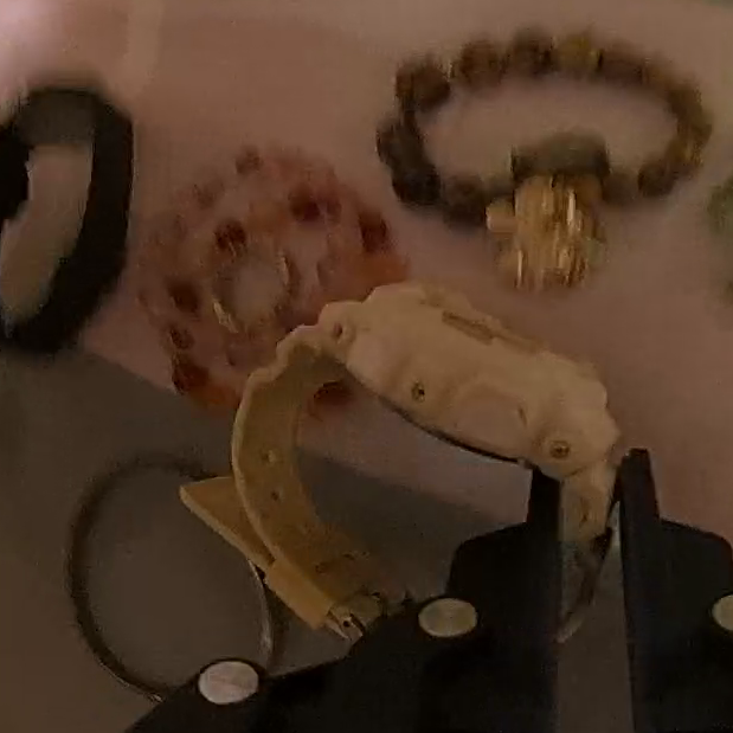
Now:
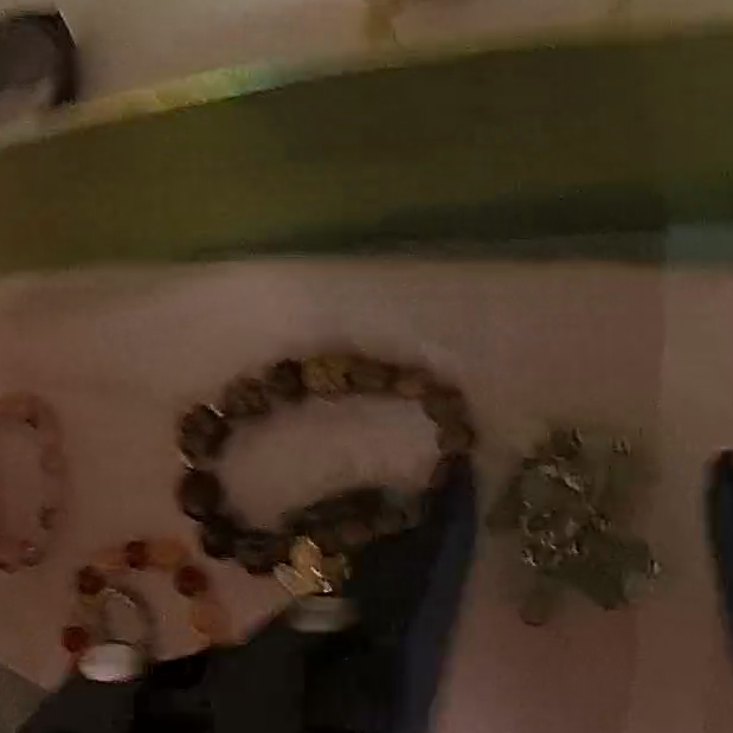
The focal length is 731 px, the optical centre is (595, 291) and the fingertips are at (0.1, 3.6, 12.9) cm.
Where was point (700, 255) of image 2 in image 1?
out of view
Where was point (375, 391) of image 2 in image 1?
[622, 77]
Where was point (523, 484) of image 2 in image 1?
out of view
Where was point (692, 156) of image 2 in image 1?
out of view
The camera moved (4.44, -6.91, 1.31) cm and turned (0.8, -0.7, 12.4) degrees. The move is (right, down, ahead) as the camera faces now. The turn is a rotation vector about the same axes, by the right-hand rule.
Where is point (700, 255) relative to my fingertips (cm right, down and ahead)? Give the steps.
Same point in image 1: out of view, so can't triangulate
Depth ≈ 15.4 cm
Right of the camera = (x - centre x) * depth / focal length = (700 - 595) * 15.4 / 731 = 2.2 cm
Down from the camera = (y - centre y) * depth / focal length = (255 - 291) * 15.4 / 731 = -0.8 cm
Offset = (right, down, depth) - fingertips = (2.2, -0.8, 15.4) - (0.1, 3.6, 12.9) = (2.1, -4.4, 2.5) cm
Would closing now pinch that exact spot? no
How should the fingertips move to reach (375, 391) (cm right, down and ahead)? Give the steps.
Same point in image 1: (622, 77)
Lens distortion: small
Corrected for the turn = (622, 77) rotated by (-0.8, 0.7, -12.4) degrees = (585, 86)
Parallax in y = 86 - 391 = -305 px
Pixels from centre = 86 - 291 = -205 px
Depth = (focal length * move down - pixels from centre * move ahead) / parallax = (731 * (-6.91) - (-205) * 1.31) / (-305) = (-5051.21 - (-268.55)) / (-305) = -4782.66 / (-305) = 15.7 cm
Right of the camera ≈ -4.9 cm
Down from the camera ≈ 2.2 cm
Offset = (right, down, depth) - fingertips = (-4.9, 2.2, 15.7) - (0.1, 3.6, 12.9) = (-5.0, -1.4, 2.8) cm
Would closing now pinch that exact spot? no
